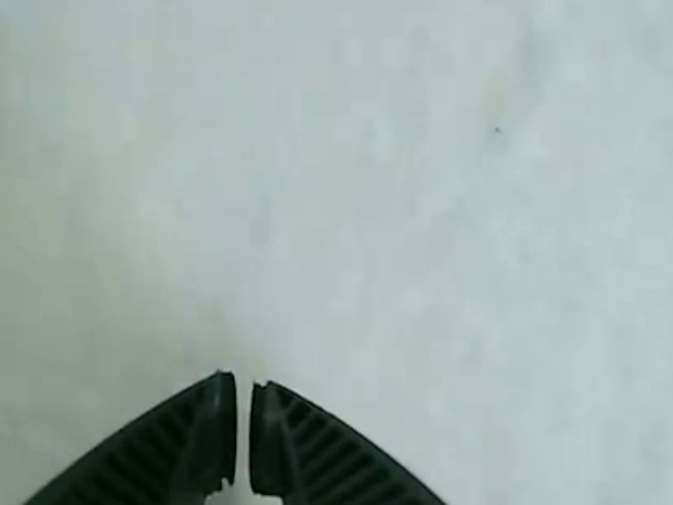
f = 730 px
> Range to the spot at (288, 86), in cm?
The spot at (288, 86) has a depth from the camera of 13.9cm.
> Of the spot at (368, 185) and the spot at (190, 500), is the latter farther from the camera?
no
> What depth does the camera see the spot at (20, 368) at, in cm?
The range from the camera to the spot at (20, 368) is 13.1cm.
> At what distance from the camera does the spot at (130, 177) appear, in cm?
Relative to the camera, the spot at (130, 177) sits at a depth of 13.6cm.
